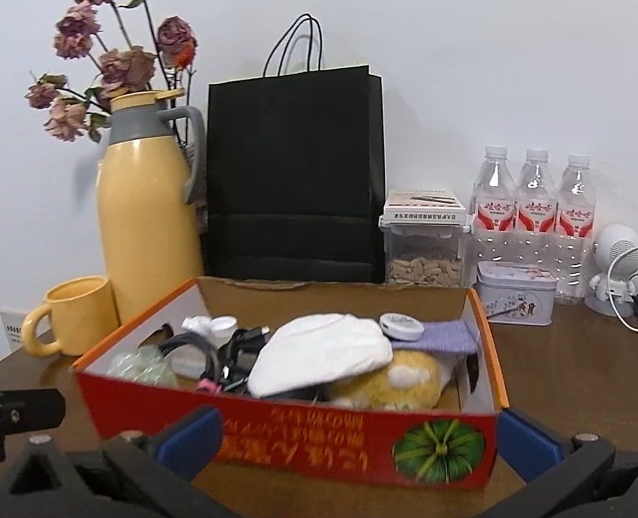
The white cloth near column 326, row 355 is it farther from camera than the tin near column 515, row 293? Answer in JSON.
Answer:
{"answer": false}
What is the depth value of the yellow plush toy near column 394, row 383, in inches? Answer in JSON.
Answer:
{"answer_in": 11.8}
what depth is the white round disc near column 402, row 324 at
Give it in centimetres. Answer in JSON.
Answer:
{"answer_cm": 35.1}
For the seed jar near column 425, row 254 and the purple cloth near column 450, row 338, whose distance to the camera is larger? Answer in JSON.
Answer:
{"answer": "seed jar"}
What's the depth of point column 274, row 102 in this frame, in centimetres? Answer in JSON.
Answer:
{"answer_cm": 55.4}
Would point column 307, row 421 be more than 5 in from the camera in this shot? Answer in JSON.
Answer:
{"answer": true}
